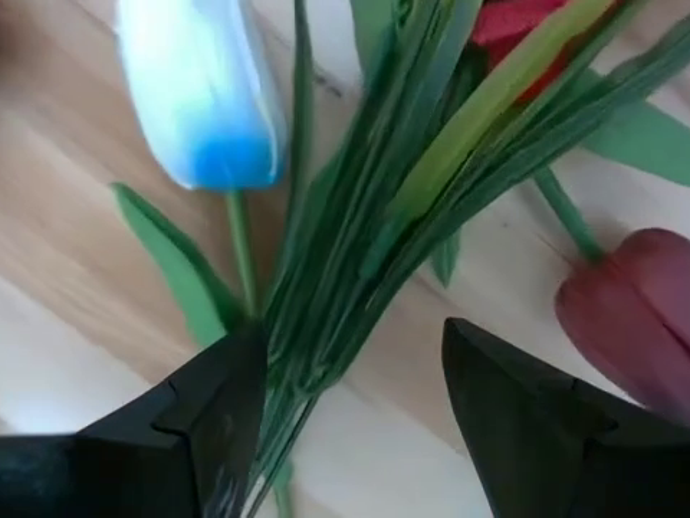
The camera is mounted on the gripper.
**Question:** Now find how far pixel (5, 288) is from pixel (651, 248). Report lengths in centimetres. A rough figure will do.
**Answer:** ~18 centimetres

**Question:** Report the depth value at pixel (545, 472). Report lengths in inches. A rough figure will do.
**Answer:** ~3 inches

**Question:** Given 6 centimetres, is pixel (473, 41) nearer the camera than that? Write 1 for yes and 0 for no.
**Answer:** 0

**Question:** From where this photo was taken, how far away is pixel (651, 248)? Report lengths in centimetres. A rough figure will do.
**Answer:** ~11 centimetres

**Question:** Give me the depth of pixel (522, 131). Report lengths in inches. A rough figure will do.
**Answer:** ~4 inches

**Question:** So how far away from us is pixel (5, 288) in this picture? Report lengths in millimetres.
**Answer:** ~134 millimetres

